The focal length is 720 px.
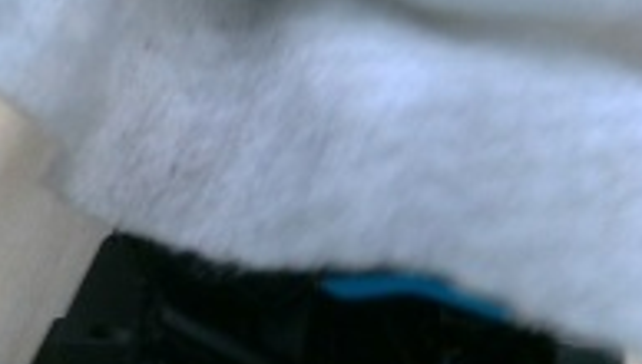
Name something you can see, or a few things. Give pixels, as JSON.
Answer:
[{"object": "white wipe", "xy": [368, 114]}]

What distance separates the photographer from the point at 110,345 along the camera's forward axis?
0.07 m

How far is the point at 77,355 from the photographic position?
68mm

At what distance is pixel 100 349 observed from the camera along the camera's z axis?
2.67 inches

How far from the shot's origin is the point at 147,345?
7.4 centimetres

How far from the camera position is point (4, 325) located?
12.0 cm

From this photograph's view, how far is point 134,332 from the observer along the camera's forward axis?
0.07m

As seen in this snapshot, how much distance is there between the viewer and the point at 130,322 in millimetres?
73

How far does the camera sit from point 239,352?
0.08 metres
